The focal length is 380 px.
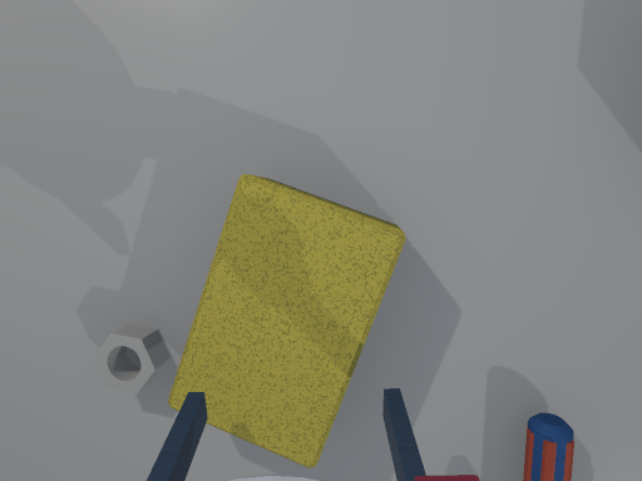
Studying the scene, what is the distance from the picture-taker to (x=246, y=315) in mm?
144

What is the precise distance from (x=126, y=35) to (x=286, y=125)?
0.08m

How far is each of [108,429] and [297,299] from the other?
0.431 ft

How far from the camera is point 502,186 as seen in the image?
0.506 feet

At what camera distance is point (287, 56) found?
160mm

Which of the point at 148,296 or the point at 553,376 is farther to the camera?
the point at 148,296

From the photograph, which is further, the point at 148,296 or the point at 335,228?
the point at 148,296

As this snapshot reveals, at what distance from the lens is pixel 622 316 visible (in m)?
0.15

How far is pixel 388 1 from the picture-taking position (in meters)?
0.15

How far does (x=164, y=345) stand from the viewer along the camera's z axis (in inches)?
7.14

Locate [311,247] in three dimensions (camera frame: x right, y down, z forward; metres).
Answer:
(-0.003, 0.002, 0.138)

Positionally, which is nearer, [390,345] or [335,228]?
[335,228]

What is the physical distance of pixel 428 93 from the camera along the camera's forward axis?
154mm

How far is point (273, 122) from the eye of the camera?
0.16 meters

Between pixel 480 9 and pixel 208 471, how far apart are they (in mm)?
236

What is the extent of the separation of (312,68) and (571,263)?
0.431ft

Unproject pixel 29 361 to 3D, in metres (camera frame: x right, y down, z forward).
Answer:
(-0.147, 0.061, 0.193)
